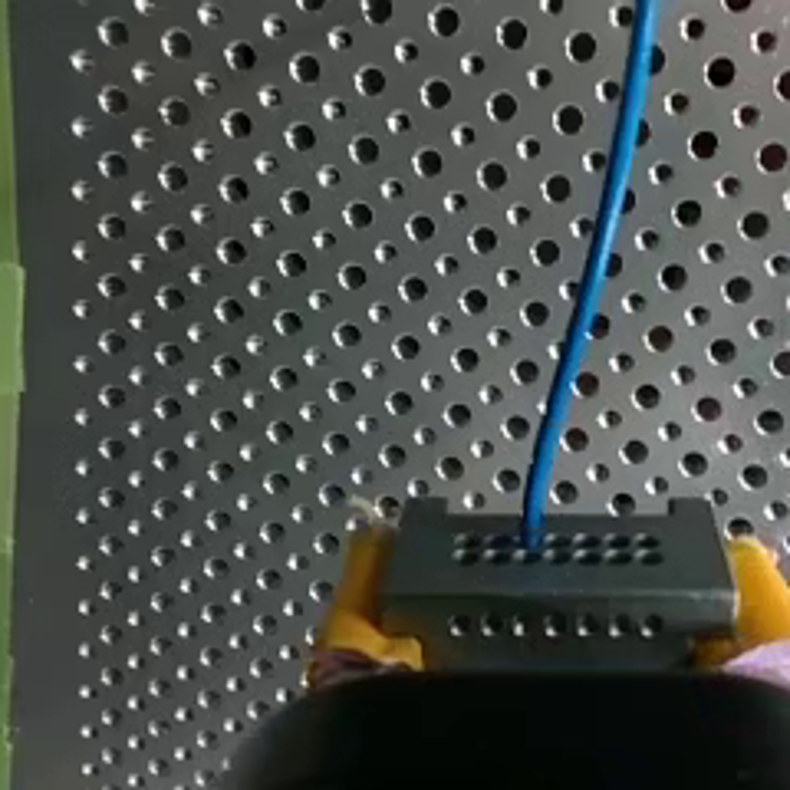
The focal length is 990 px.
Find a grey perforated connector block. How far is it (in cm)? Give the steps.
Location: (600, 600)
Endpoints: (383, 585), (732, 585)
Apparent size = 732 − 383 = 349 px
Physical size ≈ 4.2 cm
Depth = focal length × physical size / apparent size = 990 × 4.2 / 349 = 11.9 cm
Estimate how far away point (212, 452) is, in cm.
34.7
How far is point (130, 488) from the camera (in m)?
0.358
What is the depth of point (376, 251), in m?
0.314
